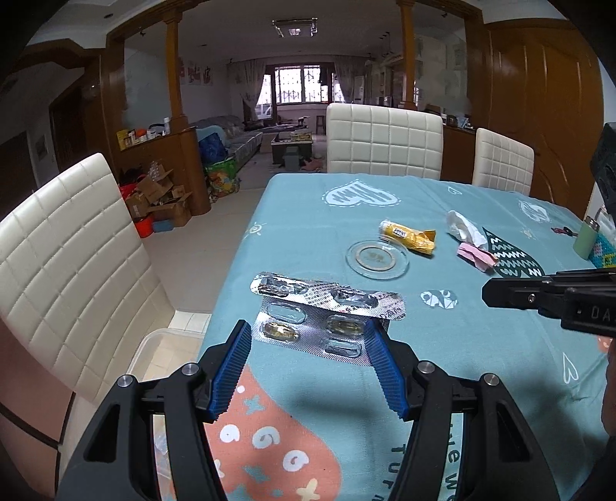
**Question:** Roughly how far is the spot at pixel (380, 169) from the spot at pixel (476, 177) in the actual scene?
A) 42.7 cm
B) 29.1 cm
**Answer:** A) 42.7 cm

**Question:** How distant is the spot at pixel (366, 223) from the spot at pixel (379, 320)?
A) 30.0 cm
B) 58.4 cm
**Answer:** A) 30.0 cm

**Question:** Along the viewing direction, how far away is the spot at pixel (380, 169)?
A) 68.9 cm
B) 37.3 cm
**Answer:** A) 68.9 cm

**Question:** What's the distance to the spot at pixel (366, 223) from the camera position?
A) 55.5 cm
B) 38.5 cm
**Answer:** B) 38.5 cm

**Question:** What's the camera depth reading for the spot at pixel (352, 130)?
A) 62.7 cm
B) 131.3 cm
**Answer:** A) 62.7 cm

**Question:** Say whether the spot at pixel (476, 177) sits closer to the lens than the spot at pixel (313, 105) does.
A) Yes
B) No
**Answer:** A) Yes

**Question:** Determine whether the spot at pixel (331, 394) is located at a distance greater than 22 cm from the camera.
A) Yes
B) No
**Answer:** B) No

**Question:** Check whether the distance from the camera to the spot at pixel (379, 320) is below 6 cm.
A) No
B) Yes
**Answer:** A) No

